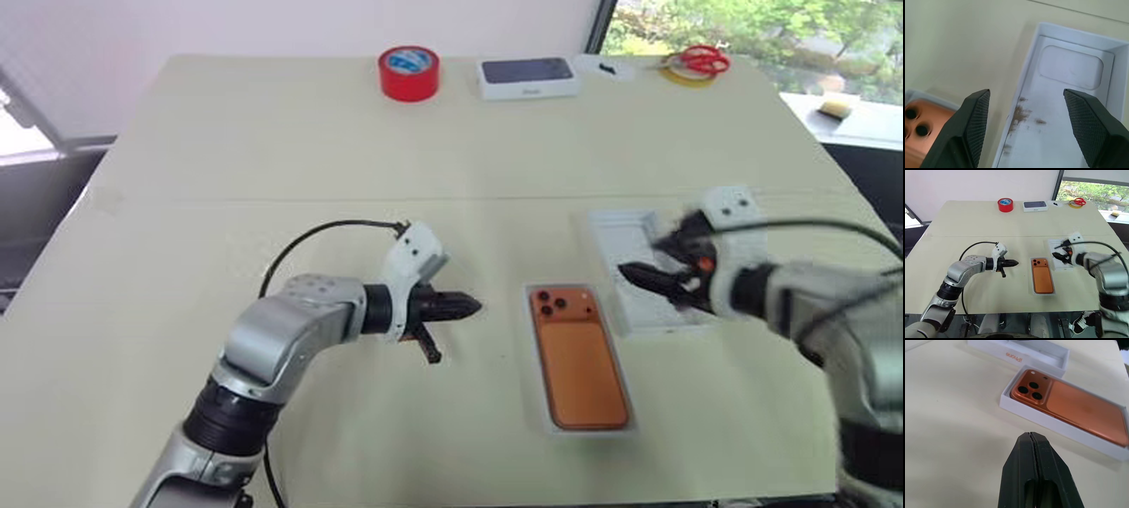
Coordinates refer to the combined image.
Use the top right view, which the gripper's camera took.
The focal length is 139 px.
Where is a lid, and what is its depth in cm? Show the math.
Position in the image: (1072, 70)
Edge pixels: (1040, 59), (1101, 75)
Apparent span = √((1101 - 1040)² + (75 - 59)²) = 63 px
Physical span ≈ 7.5 cm
Distance = focal length · physical span / apparent span = 139 · 7.5 / 63 = 16.5 cm
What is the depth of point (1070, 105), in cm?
9.5
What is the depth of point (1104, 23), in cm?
17.6
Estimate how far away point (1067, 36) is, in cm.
16.7
